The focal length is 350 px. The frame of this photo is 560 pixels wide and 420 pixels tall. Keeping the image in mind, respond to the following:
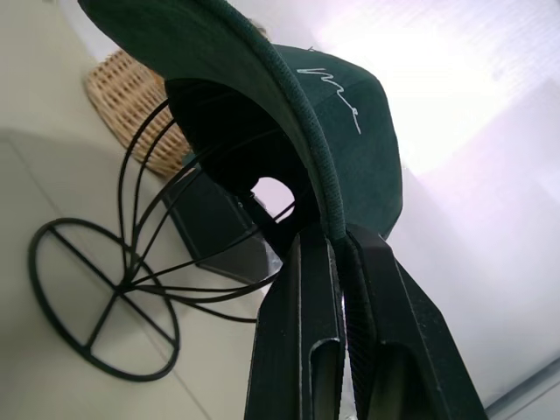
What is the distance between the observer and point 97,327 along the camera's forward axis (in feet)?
0.784

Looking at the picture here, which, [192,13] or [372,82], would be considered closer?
[192,13]

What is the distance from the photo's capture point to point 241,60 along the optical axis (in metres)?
0.091

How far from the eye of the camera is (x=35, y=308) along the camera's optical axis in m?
0.211

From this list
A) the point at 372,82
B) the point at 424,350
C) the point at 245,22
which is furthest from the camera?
the point at 372,82

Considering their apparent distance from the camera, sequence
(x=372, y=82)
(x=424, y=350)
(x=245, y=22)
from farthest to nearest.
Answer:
(x=372, y=82) > (x=245, y=22) > (x=424, y=350)

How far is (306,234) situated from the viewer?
85 millimetres

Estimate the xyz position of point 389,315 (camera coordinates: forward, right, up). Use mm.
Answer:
(62, 21, -19)

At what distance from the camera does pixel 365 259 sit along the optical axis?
2.91 inches

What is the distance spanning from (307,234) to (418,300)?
1.17 inches

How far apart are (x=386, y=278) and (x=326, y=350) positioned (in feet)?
0.064

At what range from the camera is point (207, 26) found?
3.55 inches

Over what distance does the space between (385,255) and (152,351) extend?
0.255 m

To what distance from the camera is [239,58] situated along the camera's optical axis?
0.092m

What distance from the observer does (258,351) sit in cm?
6.1

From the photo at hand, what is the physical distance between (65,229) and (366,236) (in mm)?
260

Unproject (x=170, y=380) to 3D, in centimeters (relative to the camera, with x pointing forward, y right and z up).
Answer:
(27.3, -8.4, -13.5)

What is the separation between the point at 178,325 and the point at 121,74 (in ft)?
1.049

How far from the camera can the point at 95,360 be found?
0.729 ft

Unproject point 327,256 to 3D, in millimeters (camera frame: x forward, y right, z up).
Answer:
(77, 12, -10)

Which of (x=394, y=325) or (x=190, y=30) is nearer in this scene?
(x=394, y=325)
